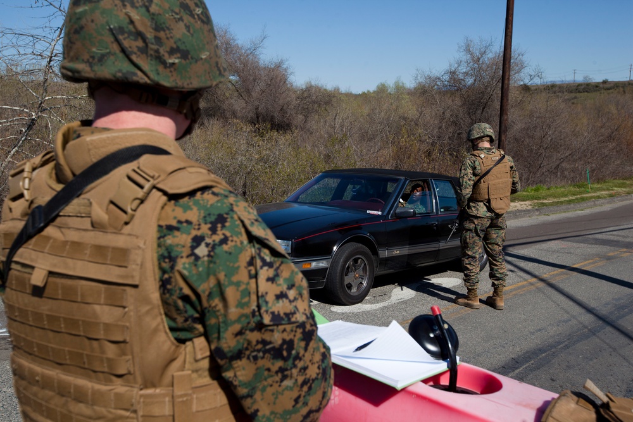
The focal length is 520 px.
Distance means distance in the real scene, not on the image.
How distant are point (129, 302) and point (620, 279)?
8.43 metres

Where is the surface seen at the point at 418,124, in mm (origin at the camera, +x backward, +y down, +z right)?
(-22578, -3709, 4405)

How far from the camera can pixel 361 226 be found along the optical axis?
6363 millimetres

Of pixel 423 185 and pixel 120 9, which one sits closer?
pixel 120 9

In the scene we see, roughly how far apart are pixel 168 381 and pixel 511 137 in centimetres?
2356

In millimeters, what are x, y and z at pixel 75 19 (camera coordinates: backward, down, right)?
(-1304, -476, -599)

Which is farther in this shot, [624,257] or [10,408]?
[624,257]

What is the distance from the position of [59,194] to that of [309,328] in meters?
0.69

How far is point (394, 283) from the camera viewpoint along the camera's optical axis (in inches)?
291

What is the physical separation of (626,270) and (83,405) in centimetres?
915

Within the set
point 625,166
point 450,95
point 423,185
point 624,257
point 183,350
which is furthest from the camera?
point 625,166

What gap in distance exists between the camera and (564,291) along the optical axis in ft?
23.4

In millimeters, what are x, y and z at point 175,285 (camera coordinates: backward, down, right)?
(-1150, 164, -311)

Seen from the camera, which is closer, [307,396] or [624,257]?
[307,396]

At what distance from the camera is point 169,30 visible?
4.32 feet

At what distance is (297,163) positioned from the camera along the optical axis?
11.8 metres

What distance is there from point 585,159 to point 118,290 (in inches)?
1093

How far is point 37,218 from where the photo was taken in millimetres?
1265

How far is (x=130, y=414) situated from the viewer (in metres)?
1.20

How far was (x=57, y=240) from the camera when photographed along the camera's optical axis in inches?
48.3

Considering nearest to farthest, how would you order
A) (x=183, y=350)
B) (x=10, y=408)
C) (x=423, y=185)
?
(x=183, y=350) < (x=10, y=408) < (x=423, y=185)

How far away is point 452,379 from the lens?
2.17 metres

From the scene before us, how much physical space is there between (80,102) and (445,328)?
922 cm
